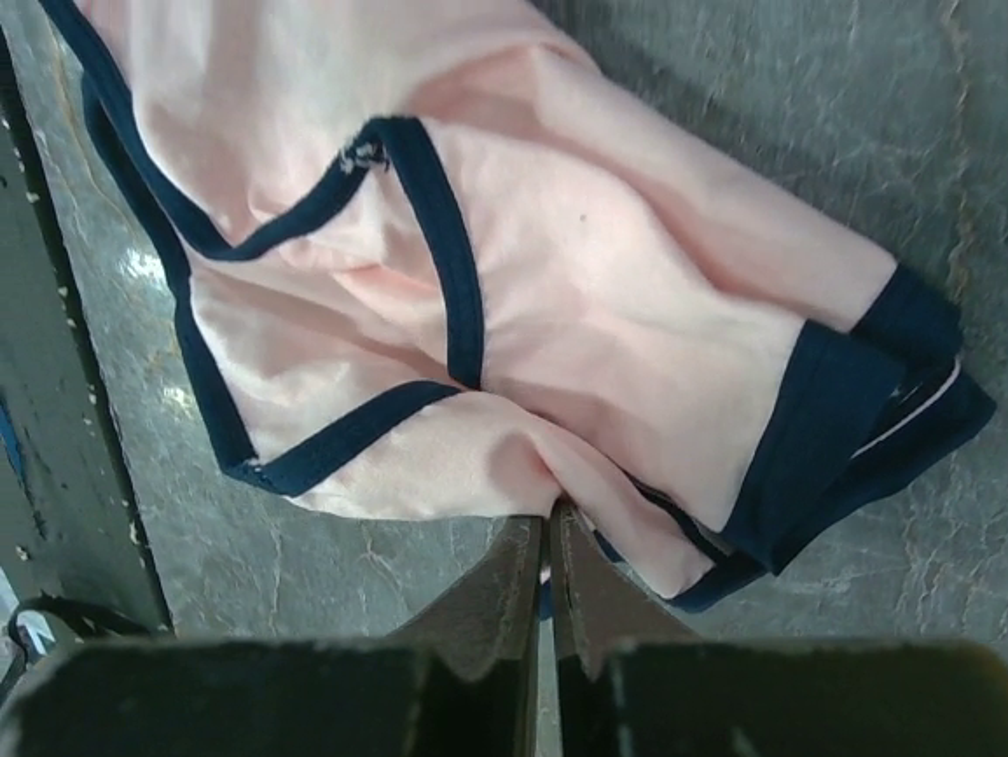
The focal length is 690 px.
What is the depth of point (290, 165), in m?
0.162
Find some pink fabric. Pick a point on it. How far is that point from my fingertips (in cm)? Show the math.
Where the fingertips would meet: at (546, 516), depth ≈ 14.9 cm
Pink fabric: at (577, 263), depth ≈ 13.5 cm
Ahead = object depth - fingertip depth = 13.5 - 14.9 = -1.4 cm
Right of the fingertips ≈ 0.6 cm
Down from the fingertips ≈ -5.2 cm
Straight-line distance = sqrt(ahead^2 + right^2 + down^2) = sqrt((-1.4)^2 + 0.6^2 + (-5.2)^2) = 5.4 cm
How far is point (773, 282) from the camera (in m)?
0.127
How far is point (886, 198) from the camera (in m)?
0.125
